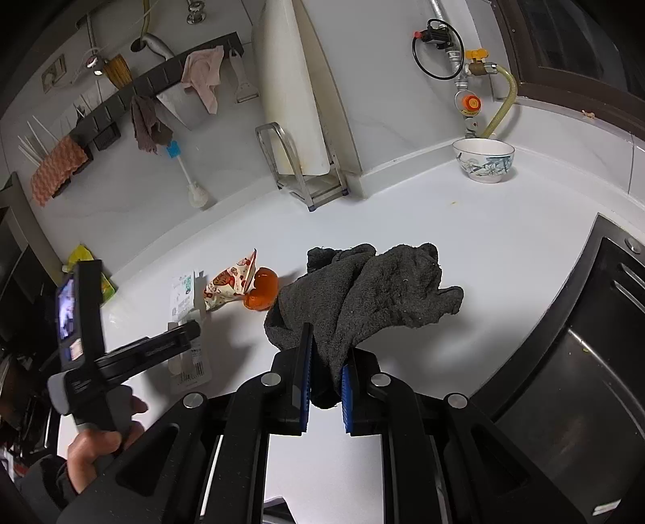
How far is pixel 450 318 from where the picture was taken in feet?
0.630

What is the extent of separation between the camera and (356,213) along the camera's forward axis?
37.4cm

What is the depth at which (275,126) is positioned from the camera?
34.1 centimetres

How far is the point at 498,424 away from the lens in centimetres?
11.4

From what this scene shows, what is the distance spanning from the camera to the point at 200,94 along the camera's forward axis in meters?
0.357

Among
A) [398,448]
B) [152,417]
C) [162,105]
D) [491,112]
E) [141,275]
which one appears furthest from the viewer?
[141,275]

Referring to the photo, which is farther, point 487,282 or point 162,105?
point 162,105

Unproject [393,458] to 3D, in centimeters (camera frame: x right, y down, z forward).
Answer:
(1.7, 4.5, 4.6)

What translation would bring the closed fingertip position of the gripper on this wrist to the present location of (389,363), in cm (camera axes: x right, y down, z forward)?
(5.1, 3.4, 5.4)

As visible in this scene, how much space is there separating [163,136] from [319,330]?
1.702 ft

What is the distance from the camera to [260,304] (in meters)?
0.255

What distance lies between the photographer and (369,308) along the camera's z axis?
0.102m

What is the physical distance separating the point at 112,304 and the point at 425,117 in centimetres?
82.2

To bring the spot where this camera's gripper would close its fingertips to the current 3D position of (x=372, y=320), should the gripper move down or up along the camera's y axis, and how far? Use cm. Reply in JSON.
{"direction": "up", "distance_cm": 1.8}

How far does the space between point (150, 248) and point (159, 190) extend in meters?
0.152

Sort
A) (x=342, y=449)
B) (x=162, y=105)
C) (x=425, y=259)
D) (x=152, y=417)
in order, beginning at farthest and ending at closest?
1. (x=162, y=105)
2. (x=152, y=417)
3. (x=342, y=449)
4. (x=425, y=259)

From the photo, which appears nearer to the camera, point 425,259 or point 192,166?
point 425,259

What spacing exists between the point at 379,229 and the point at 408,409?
0.284 m

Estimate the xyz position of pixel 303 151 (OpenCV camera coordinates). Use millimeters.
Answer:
(-30, -185, 339)

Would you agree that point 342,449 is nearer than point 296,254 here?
Yes

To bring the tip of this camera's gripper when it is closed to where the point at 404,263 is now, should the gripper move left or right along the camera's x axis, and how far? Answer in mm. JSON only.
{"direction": "right", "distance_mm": 37}

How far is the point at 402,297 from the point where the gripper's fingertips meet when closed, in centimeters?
4.9

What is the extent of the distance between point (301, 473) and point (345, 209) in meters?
0.364

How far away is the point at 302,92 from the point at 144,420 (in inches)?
17.81

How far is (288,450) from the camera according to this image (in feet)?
0.491

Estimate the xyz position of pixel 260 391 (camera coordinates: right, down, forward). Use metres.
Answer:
(-0.020, 0.037, 0.071)

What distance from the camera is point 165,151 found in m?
0.431
